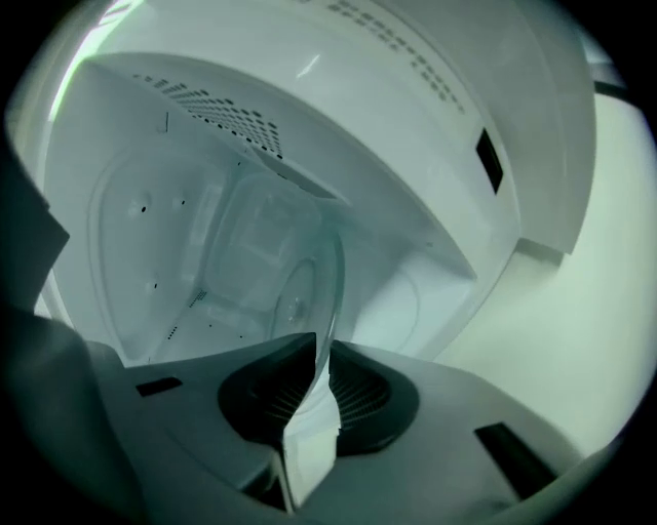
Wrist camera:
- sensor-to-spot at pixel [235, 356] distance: 0.06 m
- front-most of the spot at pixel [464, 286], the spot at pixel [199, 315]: the spot at pixel [464, 286]
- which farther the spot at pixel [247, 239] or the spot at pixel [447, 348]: the spot at pixel [247, 239]
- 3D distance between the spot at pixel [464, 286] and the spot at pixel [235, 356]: 0.12 m
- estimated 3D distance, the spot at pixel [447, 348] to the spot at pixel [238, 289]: 0.35 m
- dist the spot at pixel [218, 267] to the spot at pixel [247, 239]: 0.09 m
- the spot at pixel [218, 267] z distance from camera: 0.27 m
